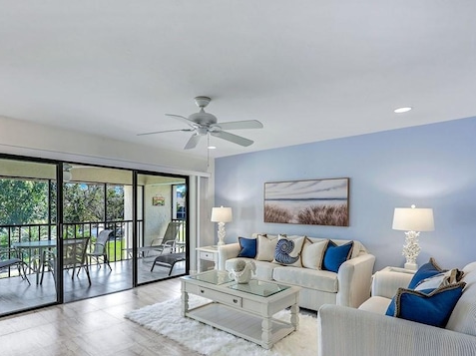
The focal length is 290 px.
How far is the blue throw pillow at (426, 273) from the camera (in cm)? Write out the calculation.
Edge pixels: (408, 288), (437, 263)
True size ~ 32.0 cm
Apparent size = sqrt((437 - 408)**2 + (288 - 263)**2) = 38 px
Distance from the camera = focal length * true size / apparent size = 290 * 32.0 / 38 = 244.2 cm
